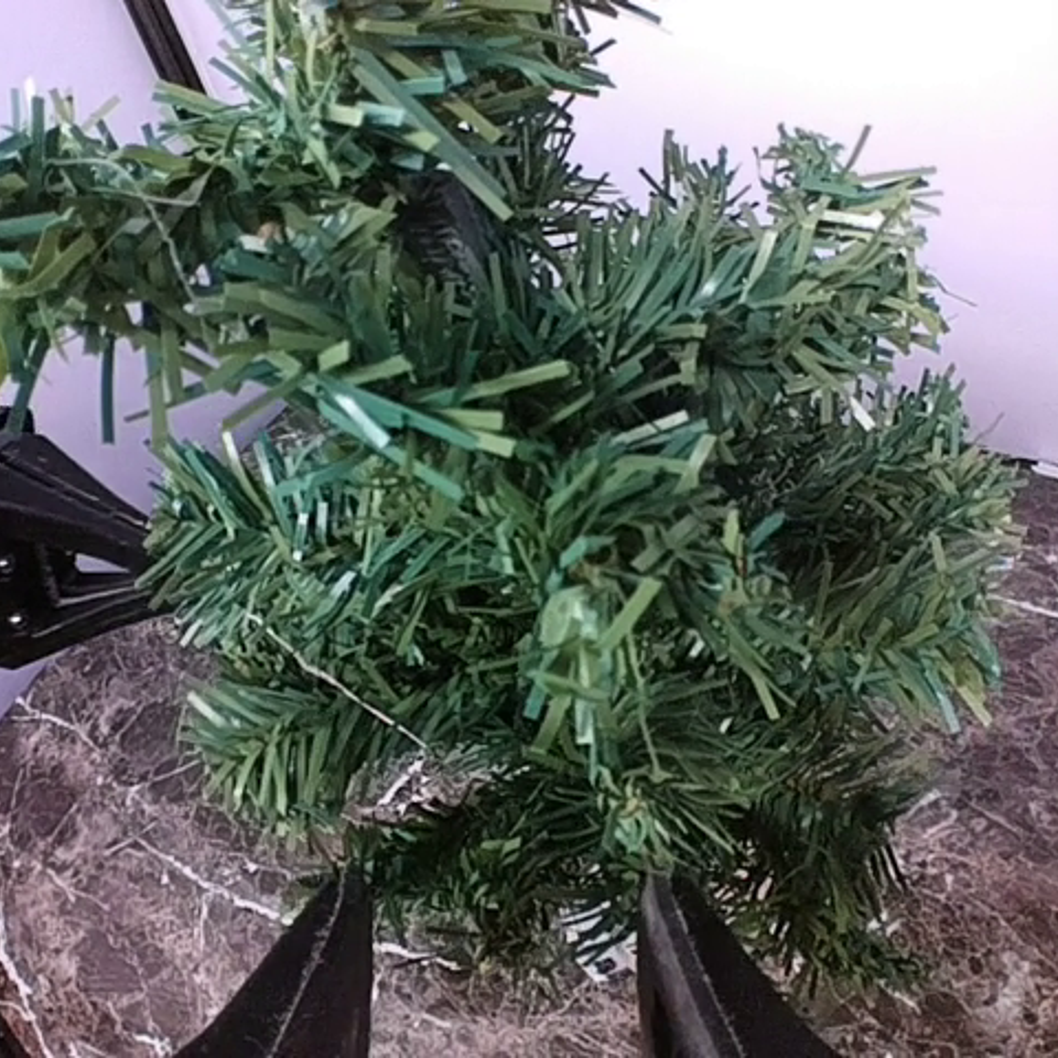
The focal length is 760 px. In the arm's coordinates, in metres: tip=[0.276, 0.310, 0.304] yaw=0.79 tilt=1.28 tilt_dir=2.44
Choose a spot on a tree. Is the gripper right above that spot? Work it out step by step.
Tree: pixel (622, 549)
Going straight down, the gripper lands: below the picture
Offset right in the picture ~ 0.024 m
Offset up in the picture ~ 0.038 m
Picture right, in the arm's axes = (cos(yaw), sin(yaw)) = (cos(0.79), sin(0.79)) = (0.704, 0.710)
Picture up, in the arm's axes = (-sin(yaw), cos(yaw)) = (-0.710, 0.704)
Move = offset right * picture right + offset up * picture up = 0.024 * (0.704, 0.710) + 0.038 * (-0.710, 0.704) = (-0.010, 0.044) m
Target = tip + move = (0.276, 0.310) + (-0.010, 0.044) = (0.266, 0.354) m
Distance to move = sqrt((-0.010)**2 + 0.044**2) = 0.045 m
Lined up (within 0.02 m)? 0.045 >= 0.02, so no
